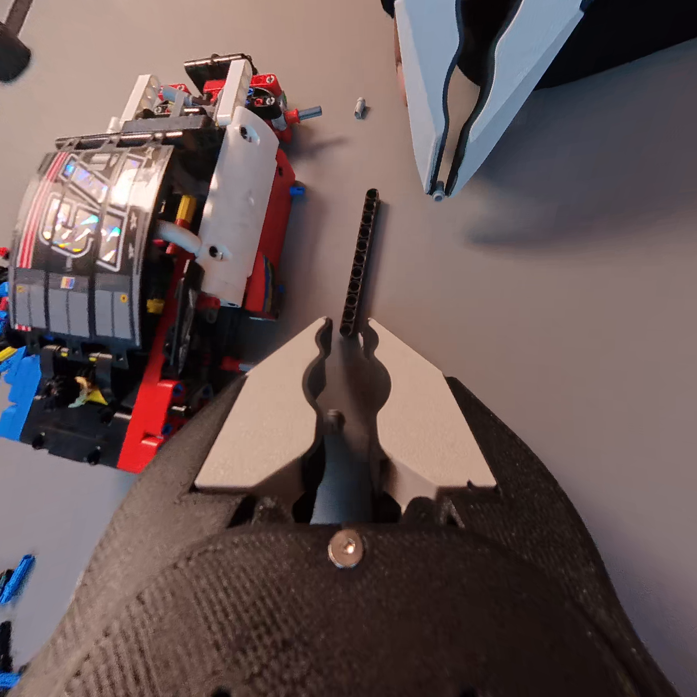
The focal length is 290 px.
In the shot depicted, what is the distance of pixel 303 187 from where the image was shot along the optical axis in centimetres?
17.9

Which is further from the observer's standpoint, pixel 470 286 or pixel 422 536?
pixel 470 286

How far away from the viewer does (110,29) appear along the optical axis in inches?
10.31

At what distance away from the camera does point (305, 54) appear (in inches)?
8.16

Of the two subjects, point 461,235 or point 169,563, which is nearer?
point 169,563

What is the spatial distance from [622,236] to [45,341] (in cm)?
27.1

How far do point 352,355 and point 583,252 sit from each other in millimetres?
124

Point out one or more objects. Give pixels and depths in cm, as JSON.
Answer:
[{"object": "grey table", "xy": [528, 339], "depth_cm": 14.0}, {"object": "long black beam", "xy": [360, 260], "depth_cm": 16.3}]

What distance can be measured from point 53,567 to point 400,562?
0.756ft

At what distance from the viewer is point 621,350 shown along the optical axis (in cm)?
13.1

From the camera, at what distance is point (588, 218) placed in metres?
0.146

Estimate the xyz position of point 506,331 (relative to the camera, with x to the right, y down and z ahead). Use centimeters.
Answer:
(7.7, -0.8, 14.3)

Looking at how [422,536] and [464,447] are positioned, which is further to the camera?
[464,447]

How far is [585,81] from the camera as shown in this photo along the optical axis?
16.0 centimetres

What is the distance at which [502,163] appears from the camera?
161 mm

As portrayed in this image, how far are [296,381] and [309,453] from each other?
28 millimetres

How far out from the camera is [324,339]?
12.2cm

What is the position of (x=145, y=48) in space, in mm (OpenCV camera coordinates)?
(-171, -253, 247)
